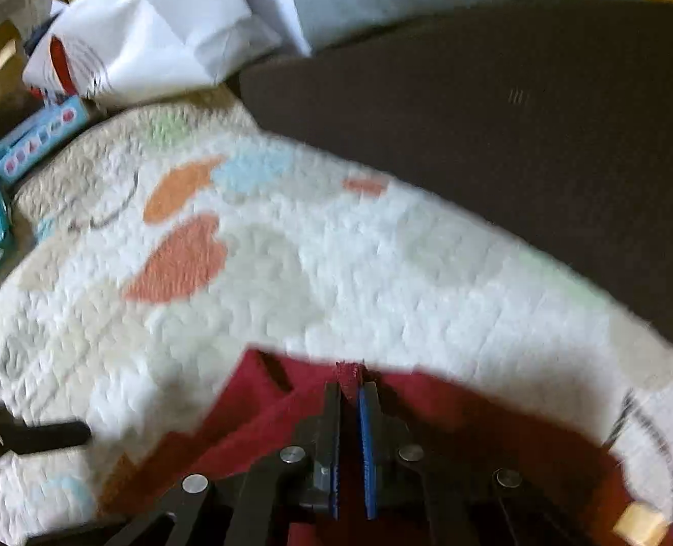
- Would the spot at column 564, row 234 be more than 100 millimetres from the camera in this shot?
[A] No [B] Yes
- B
- Would the spot at column 221, row 213 be more than 150 millimetres from the camera in this shot?
[A] No [B] Yes
- B
- Would the spot at column 384, row 332 be more than 70 millimetres from the camera in this shot?
[A] Yes [B] No
- A
- Would the spot at column 197, row 242 be more than 470 millimetres from the camera in this shot?
[A] Yes [B] No
- B
- Would the spot at column 375, row 446 be more than 30 millimetres from the camera in this shot?
[A] Yes [B] No
- A
- Would the spot at column 445, row 352 be more than 200 millimetres from the camera in this shot?
[A] No [B] Yes
- A
- the depth at the spot at column 371, row 223?
[A] 109 millimetres [B] 230 millimetres
- B
- If you stretched a string from the spot at column 197, row 242 straight to the spot at column 371, row 223, how long would it be?
[A] 601 millimetres [B] 290 millimetres [C] 140 millimetres
- C
